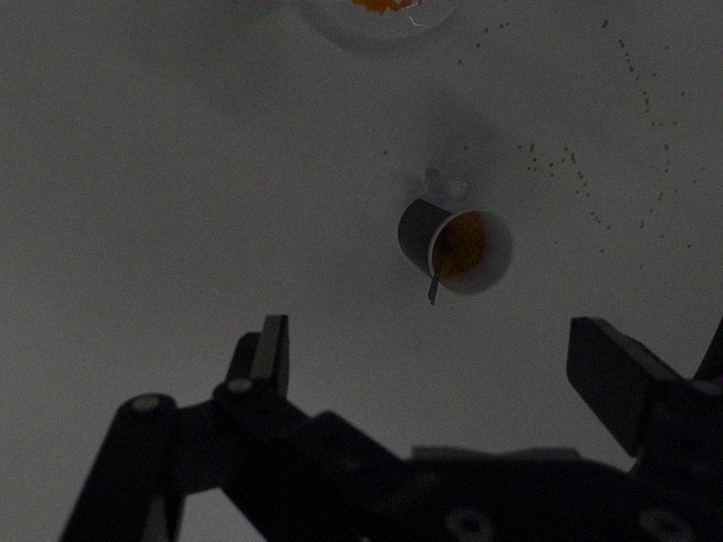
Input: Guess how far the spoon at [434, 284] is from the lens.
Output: about 50.9 centimeters
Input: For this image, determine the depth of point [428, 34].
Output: about 52.7 centimeters
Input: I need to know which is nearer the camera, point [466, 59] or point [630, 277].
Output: point [466, 59]
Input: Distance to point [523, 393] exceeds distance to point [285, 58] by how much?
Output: about 19.7 centimeters
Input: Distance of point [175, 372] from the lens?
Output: about 56.9 centimeters
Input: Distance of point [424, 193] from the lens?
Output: about 57.7 centimeters
